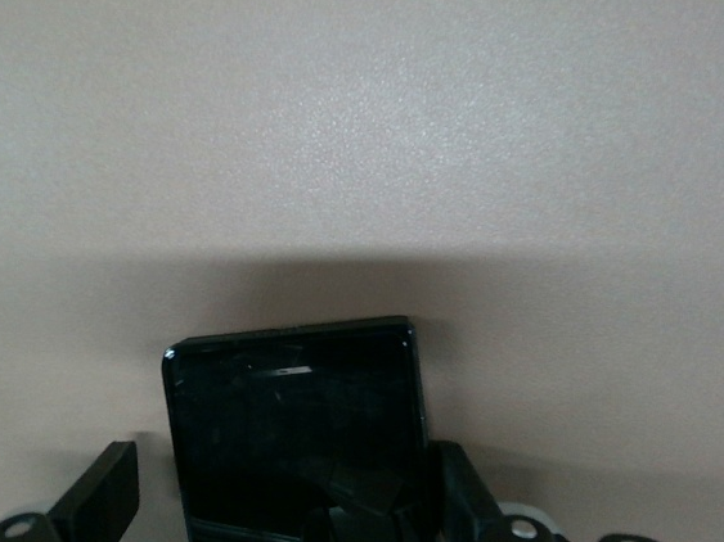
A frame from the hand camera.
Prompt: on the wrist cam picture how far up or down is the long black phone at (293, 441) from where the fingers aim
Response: 19 millimetres up

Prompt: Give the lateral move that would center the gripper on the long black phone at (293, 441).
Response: 4 millimetres right

